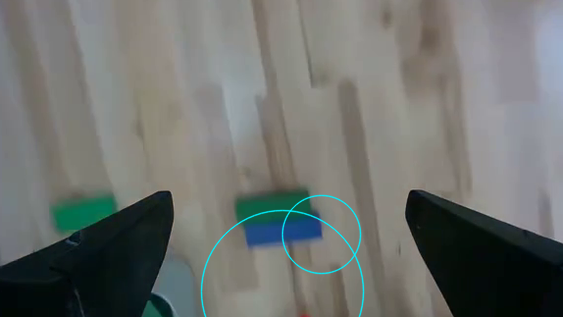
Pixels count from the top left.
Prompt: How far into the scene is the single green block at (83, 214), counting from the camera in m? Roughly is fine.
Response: 0.31

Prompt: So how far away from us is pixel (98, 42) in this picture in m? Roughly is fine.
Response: 0.31

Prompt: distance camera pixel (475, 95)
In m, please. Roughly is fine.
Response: 0.32

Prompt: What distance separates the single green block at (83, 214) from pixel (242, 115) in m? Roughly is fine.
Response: 0.19

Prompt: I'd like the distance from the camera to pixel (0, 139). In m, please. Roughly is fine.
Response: 0.32

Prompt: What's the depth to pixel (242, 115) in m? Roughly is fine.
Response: 0.32

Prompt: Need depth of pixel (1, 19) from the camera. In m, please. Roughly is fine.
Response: 0.30

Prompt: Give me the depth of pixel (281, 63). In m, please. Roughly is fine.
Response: 0.31

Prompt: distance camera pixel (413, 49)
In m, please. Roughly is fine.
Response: 0.31

